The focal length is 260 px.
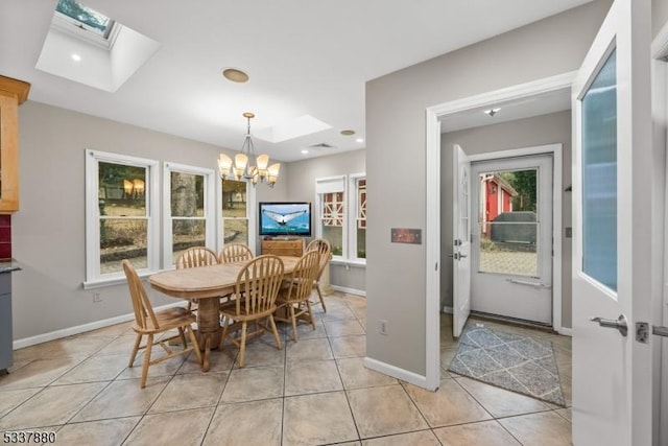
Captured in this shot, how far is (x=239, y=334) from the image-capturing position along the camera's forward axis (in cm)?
293

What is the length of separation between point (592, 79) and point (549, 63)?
0.46 m

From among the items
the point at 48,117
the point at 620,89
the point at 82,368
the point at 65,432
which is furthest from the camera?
the point at 48,117

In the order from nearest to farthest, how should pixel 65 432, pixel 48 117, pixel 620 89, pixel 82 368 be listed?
pixel 620 89
pixel 65 432
pixel 82 368
pixel 48 117

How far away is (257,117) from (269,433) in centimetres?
304

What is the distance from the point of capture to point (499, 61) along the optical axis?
1684 millimetres

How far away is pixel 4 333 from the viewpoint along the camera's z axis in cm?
209

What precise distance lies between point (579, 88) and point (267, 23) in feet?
5.81

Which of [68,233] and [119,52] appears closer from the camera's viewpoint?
[119,52]

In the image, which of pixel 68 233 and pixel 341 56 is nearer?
pixel 341 56

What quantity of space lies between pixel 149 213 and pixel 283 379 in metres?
2.98

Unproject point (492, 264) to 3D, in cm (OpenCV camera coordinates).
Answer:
(210, 55, 343)

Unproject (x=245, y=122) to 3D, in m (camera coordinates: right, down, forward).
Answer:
(-1.12, -1.27, 3.28)

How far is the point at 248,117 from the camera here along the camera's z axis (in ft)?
10.1

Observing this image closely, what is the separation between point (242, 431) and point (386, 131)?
2326 mm

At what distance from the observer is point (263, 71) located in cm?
214

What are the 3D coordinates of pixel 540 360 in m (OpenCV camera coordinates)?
(1.86, 1.24, 2.34)

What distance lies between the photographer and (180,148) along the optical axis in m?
3.85

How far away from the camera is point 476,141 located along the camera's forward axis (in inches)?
133

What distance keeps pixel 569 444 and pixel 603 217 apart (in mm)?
1375

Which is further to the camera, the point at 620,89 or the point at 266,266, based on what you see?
the point at 266,266

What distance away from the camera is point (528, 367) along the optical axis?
2.25 m

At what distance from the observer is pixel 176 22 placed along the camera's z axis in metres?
1.60
